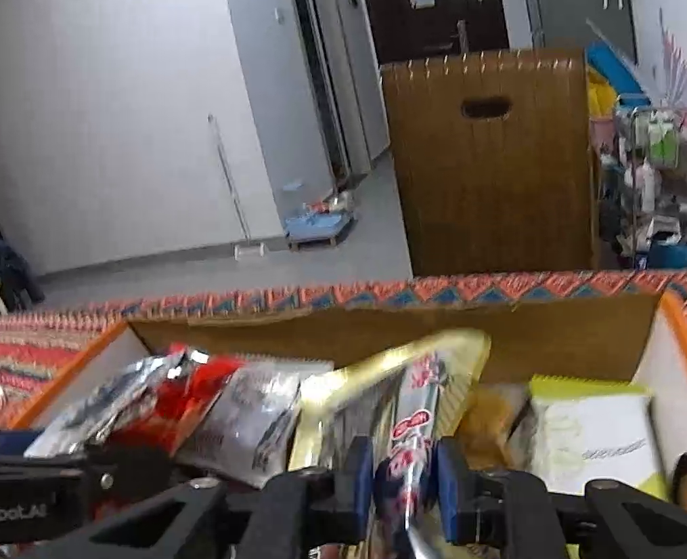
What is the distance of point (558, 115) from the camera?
83.3 cm

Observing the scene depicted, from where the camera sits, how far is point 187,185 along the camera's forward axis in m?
2.87

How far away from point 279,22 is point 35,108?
6.027ft

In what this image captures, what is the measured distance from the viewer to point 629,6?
6.644ft

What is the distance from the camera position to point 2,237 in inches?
146.63

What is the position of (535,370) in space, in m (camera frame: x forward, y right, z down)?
(0.247, 0.099, 0.046)

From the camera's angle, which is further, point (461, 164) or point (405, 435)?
point (461, 164)

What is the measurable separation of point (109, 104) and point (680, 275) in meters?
3.19

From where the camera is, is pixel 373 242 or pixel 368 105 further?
pixel 368 105

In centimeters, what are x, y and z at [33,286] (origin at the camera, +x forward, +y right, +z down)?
(222.0, -158.3, -0.7)

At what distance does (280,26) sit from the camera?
281.1 cm

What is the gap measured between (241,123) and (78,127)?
1.28m

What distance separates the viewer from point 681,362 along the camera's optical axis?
6.82 inches

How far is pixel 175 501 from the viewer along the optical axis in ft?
0.26

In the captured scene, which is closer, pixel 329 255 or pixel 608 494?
pixel 608 494

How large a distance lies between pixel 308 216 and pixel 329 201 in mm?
246

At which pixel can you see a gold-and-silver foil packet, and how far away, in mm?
(409, 411), 147 mm

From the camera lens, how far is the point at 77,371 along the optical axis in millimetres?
271
